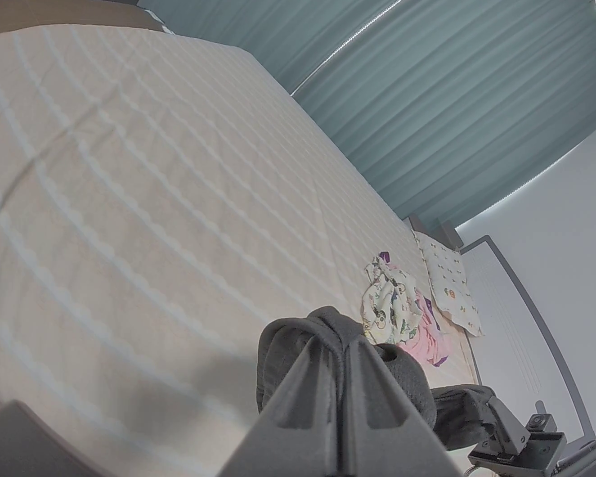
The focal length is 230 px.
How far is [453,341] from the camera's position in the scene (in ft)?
3.100

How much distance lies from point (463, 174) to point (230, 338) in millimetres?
1911

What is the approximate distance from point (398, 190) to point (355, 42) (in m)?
1.131

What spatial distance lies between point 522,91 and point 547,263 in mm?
1226

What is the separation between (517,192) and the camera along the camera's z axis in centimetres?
135.8

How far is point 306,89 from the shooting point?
143.4cm

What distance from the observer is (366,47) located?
1.168m

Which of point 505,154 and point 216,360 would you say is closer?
point 216,360

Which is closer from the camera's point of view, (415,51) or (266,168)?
(266,168)

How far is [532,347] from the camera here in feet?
2.441

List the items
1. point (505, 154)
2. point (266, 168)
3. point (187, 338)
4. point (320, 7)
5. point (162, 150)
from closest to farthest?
point (187, 338) → point (162, 150) → point (266, 168) → point (320, 7) → point (505, 154)

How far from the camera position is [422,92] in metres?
1.238

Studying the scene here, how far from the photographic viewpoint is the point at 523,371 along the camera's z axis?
2.347 feet

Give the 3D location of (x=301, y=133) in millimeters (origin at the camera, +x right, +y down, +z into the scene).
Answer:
(7, -448, 950)

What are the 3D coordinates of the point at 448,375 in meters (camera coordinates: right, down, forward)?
(0.559, 0.554, 0.721)

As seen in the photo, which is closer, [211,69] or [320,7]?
[211,69]

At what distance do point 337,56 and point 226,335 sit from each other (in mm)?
1654

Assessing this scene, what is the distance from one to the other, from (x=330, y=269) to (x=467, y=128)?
1.573 meters

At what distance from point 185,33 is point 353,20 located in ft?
4.203

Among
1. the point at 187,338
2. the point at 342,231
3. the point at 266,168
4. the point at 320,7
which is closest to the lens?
the point at 187,338

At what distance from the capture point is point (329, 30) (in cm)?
115.8

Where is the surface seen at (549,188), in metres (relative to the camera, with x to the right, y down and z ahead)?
(1.863, -0.341, 1.100)

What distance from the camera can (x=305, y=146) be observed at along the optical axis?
0.905 meters
